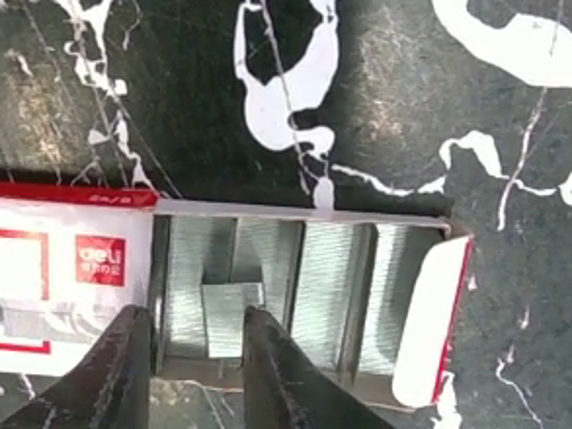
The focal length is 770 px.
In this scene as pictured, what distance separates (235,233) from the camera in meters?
0.157

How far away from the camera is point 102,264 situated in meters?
0.147

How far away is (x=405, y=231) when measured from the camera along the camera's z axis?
0.512ft

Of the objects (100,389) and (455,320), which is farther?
(455,320)

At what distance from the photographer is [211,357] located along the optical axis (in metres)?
0.161

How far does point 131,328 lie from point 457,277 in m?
0.064

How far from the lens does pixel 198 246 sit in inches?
6.21

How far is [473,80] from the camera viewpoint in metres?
0.148

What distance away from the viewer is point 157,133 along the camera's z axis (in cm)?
15.0

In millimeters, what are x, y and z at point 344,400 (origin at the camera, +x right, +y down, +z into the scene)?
(7, 24, 99)

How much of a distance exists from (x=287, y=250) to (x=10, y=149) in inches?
2.36

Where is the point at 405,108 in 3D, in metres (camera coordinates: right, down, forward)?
(0.022, -0.020, 0.149)

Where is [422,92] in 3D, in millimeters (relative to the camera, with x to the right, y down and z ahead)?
(25, -23, 149)

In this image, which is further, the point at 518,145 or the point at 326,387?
the point at 518,145

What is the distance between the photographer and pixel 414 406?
0.161 meters

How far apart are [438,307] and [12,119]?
0.092 m

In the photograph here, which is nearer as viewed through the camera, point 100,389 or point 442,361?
point 100,389

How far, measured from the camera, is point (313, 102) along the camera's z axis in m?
0.149

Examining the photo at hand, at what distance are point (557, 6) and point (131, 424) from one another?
0.343 feet

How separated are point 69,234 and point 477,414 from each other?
0.097m

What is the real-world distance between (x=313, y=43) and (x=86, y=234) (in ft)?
0.184
